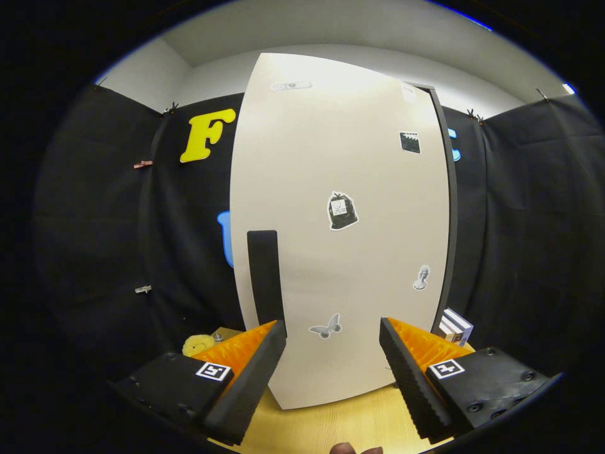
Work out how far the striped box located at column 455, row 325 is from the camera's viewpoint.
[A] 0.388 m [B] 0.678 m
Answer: A
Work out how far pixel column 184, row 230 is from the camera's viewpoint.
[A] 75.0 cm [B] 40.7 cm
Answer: A
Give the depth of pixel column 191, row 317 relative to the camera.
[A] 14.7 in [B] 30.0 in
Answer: B
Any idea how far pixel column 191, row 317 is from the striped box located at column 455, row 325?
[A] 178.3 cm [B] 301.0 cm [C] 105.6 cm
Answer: C
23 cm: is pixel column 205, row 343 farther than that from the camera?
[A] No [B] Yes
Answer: B
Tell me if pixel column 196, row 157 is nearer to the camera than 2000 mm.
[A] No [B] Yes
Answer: B
